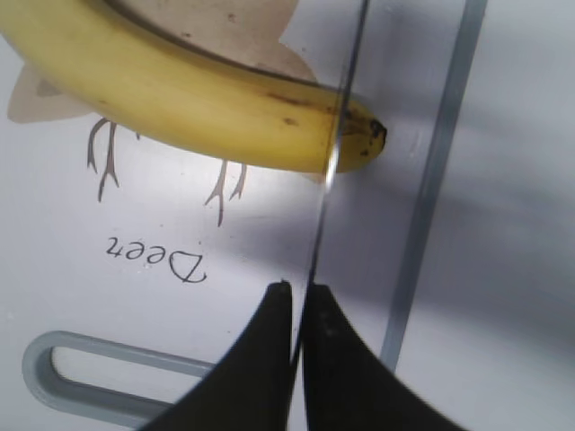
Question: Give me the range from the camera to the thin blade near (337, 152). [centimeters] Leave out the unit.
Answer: 15.0

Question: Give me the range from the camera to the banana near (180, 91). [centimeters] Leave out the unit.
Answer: 14.5

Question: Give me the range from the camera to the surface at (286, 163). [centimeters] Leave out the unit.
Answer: 15.6

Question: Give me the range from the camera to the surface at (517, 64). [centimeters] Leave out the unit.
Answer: 17.6

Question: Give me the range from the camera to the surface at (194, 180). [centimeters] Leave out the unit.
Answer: 18.7

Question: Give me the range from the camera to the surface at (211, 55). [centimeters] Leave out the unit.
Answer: 17.5

